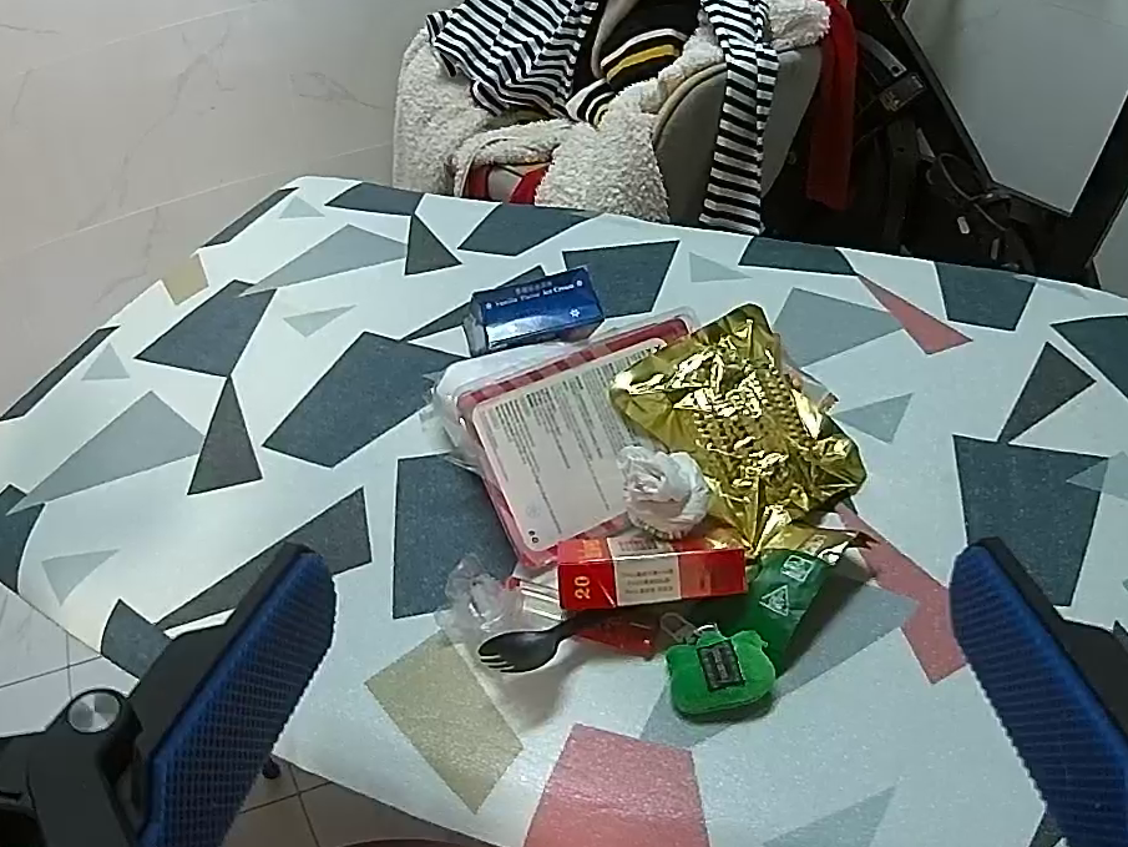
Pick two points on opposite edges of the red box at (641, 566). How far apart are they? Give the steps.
Physical span ≈ 8.8 cm
Edges: (558, 575), (744, 557)
Apparent span = √((744 - 558)² + (575 - 557)²) = 187 px
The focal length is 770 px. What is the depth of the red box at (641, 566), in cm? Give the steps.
Distance from the camera = focal length × physical span / apparent span = 770 × 8.8 / 187 = 36.2 cm
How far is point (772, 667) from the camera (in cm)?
33.1
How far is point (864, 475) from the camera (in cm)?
46.0
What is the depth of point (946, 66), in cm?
141.9
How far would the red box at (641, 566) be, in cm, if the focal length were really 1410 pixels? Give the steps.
Distance from the camera = focal length × physical span / apparent span = 1410 × 8.8 / 187 = 66.4 cm
